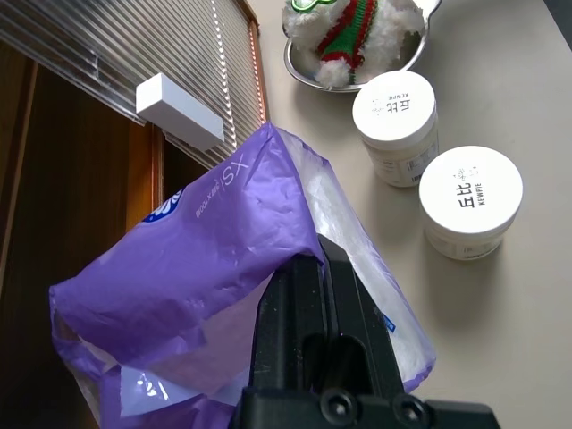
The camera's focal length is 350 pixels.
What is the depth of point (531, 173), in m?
0.260
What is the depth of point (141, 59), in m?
0.226
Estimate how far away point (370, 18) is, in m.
0.322
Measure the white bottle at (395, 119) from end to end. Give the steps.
Real span ≈ 9.0 cm
Opposite edges: (393, 71), (398, 186)
Span in the image = √((398 − 393)² + (186 − 71)²) = 115 px
